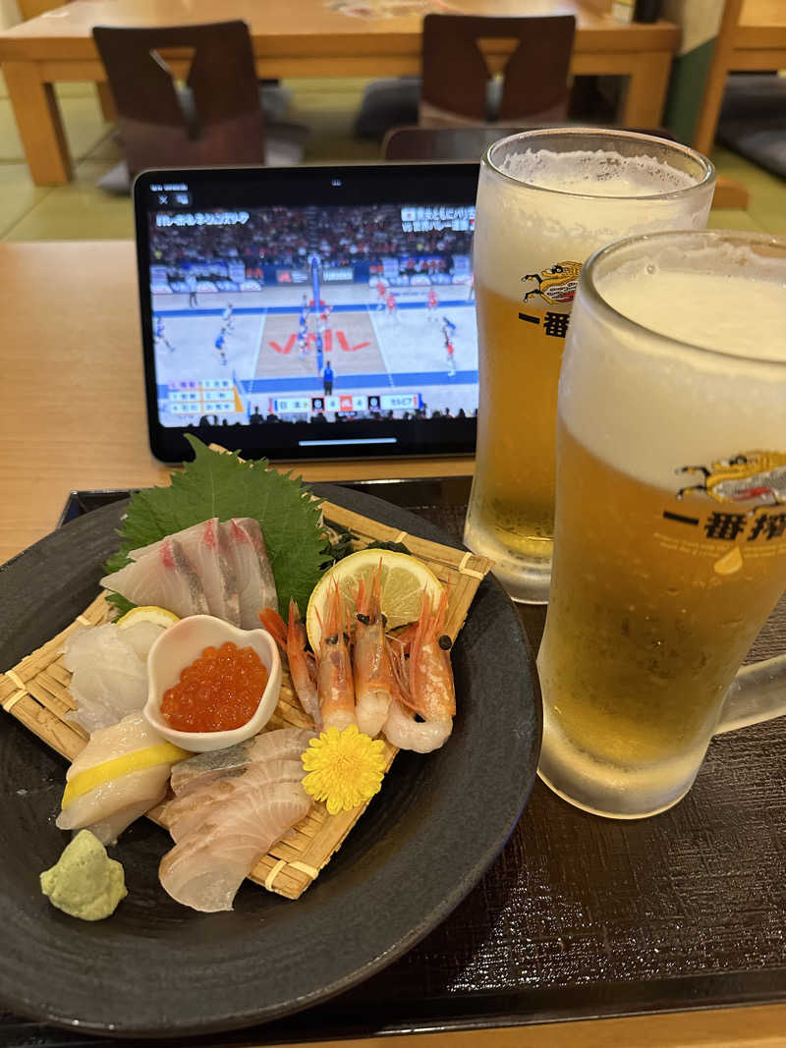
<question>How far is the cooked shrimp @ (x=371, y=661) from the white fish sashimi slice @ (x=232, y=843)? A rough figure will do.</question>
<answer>around 81 mm</answer>
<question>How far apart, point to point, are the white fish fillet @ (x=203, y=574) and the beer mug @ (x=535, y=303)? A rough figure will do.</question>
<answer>around 145 mm</answer>
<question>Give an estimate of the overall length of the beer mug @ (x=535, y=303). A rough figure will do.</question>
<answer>around 155 mm</answer>
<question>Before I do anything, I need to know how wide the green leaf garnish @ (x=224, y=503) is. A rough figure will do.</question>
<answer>around 73 mm</answer>
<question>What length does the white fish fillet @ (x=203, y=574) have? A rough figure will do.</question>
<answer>around 59 mm</answer>
